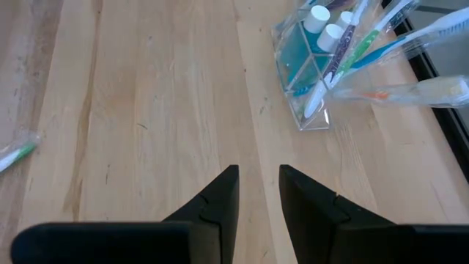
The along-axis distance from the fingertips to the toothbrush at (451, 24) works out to 14.2 cm.
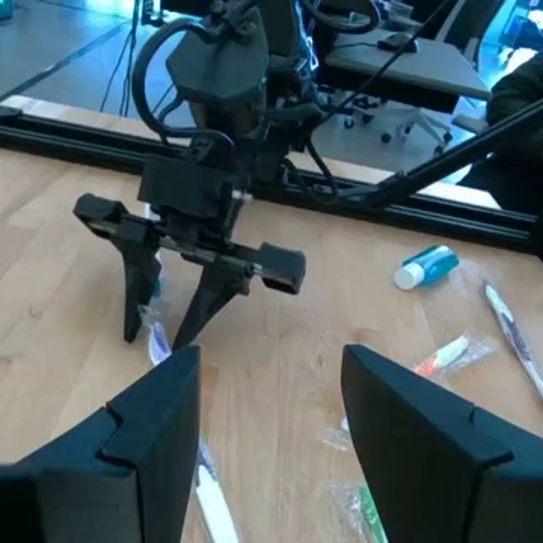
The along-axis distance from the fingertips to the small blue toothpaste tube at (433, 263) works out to 37.9 cm.
